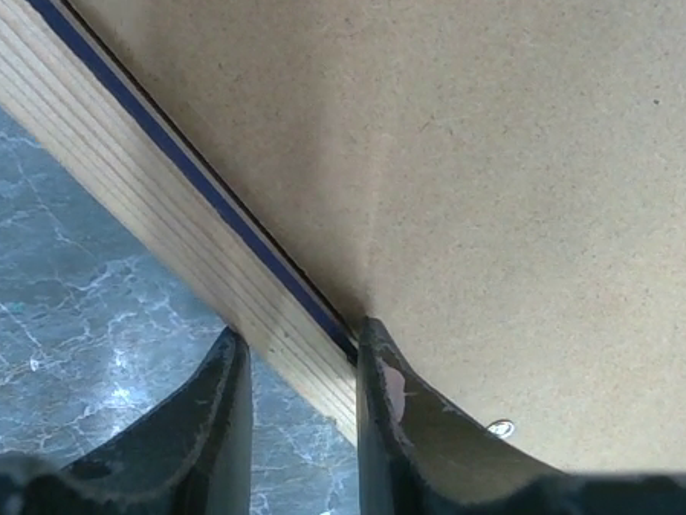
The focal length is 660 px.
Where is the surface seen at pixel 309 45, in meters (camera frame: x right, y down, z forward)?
(-0.006, -0.038, 0.118)

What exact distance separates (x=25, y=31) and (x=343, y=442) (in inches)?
5.32

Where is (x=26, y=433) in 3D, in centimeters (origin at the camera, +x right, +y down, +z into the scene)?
(-8.4, 4.6, 17.0)

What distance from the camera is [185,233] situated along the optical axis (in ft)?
0.448

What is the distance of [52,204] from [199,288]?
0.035m

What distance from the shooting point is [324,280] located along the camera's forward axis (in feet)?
0.502

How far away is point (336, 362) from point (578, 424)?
8.4 cm

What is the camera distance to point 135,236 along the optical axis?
0.136 meters

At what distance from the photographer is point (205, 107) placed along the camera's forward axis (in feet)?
0.405

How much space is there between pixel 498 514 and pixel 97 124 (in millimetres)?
105

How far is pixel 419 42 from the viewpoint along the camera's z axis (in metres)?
0.121

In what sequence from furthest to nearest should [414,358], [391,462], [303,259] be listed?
1. [414,358]
2. [303,259]
3. [391,462]

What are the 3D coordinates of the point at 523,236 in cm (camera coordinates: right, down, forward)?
(4.1, -0.5, 15.2)

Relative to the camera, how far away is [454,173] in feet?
0.456

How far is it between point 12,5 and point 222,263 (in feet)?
0.205

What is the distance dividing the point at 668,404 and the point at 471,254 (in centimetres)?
9.2

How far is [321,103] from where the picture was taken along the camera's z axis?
0.126m

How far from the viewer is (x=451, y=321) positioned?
0.166m

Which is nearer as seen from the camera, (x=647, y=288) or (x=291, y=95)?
(x=291, y=95)

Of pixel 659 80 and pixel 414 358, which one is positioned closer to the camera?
pixel 659 80

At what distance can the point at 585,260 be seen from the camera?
0.159 metres

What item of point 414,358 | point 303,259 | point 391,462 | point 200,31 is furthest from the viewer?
point 414,358

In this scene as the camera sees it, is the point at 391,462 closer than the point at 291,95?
Yes
